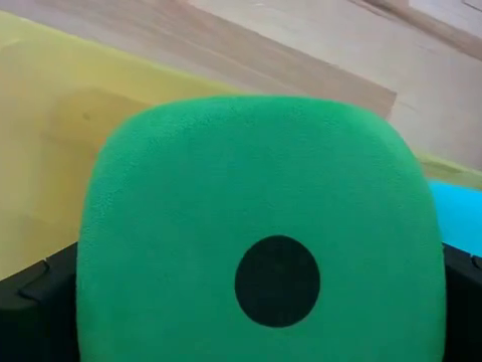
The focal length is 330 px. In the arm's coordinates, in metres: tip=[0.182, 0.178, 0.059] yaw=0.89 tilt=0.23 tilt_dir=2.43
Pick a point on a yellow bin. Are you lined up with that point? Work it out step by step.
Yellow bin: at (33, 89)
Going straight down, the gripper lands at: (257, 234)
Gap right in the image ≈ -0.111 m
Gap up in the image ≈ 0.056 m
Image right, in the arm's axes = (cos(yaw), sin(yaw)) = (cos(0.89), sin(0.89)) = (0.629, 0.777)
Image up, in the arm's axes = (-sin(yaw), cos(yaw)) = (-0.777, 0.629)
Move = gap right · image right + gap up · image up = -0.111 · (0.629, 0.777) + 0.056 · (-0.777, 0.629) = (-0.113, -0.051) m
New position = tip + move = (0.182, 0.178) + (-0.113, -0.051) = (0.069, 0.127) m
Distance to move = √((-0.113)² + (-0.051)²) = 0.124 m
Lined up (within 0.02 m)? 0.124 ≥ 0.02, so no
